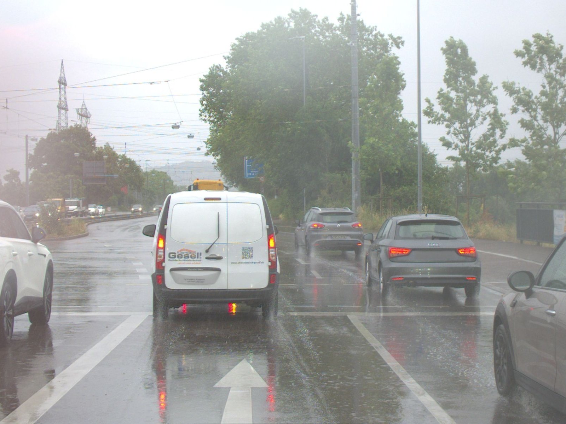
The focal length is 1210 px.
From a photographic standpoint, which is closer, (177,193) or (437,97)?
(177,193)

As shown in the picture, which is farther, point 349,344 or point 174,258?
point 174,258

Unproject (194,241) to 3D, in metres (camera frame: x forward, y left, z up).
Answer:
(16.02, 1.17, -0.39)

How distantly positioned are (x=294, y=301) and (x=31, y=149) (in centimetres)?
765

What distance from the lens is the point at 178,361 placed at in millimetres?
16012

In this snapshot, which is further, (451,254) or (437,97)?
(437,97)

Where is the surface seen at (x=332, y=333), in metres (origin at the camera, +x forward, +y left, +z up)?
(14.93, -0.61, -1.48)

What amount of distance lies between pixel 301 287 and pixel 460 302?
4375mm

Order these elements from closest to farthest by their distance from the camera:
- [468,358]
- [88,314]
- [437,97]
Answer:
[88,314] → [468,358] → [437,97]

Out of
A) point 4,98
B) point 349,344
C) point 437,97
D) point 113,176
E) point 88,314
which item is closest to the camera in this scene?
point 4,98

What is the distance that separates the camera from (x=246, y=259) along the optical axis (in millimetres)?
16068

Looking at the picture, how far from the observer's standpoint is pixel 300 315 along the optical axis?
15988 mm

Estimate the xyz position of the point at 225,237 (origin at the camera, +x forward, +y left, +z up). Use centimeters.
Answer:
(1606, 76, -34)

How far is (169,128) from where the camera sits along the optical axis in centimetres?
1599

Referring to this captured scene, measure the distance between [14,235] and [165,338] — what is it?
3776 millimetres

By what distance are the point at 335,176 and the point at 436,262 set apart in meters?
51.5

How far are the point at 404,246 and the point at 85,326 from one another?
6.28 m

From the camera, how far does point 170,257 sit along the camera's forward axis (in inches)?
631

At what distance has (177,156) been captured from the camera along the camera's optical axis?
16.0m

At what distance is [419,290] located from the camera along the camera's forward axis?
19766 millimetres

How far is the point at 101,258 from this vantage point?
1599 cm

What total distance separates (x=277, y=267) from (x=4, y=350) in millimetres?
4527

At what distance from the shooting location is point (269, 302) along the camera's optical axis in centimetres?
1605
